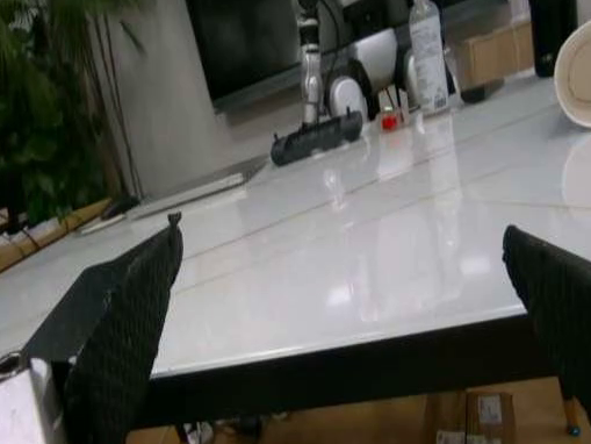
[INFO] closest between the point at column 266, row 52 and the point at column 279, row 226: point at column 279, row 226
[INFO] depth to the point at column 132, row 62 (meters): 2.84
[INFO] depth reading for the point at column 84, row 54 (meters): 2.58
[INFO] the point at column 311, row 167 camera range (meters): 0.71
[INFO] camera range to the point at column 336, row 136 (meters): 0.79
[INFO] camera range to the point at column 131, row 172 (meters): 3.02
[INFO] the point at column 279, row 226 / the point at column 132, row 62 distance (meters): 2.81
